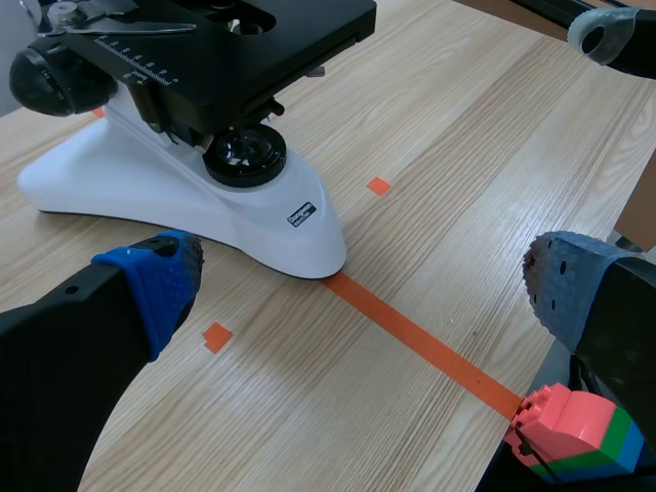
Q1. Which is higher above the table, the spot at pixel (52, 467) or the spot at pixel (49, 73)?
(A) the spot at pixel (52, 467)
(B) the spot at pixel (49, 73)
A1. A

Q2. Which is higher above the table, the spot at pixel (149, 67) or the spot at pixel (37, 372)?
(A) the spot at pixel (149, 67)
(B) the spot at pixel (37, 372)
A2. B

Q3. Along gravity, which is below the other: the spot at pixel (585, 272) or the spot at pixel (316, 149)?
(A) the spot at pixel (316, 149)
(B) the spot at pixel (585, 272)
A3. A

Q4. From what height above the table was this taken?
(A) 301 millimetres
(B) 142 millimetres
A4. A

